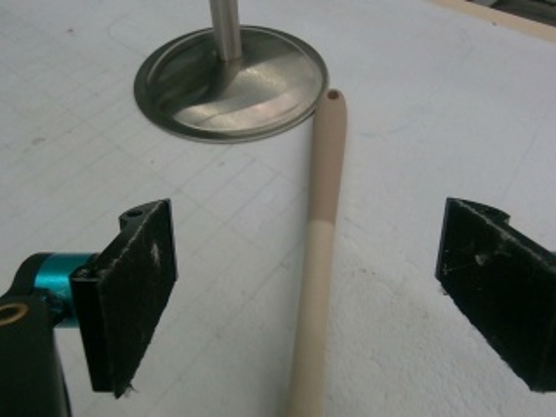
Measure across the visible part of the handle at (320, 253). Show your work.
Actual size: about 1.4 cm
Edges: (304, 252), (332, 255)
Size in pixels = sqrt((332 - 304)^2 + (255 - 252)^2) = 28 px
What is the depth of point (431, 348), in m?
0.168
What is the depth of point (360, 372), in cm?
16.2
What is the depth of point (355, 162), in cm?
23.6
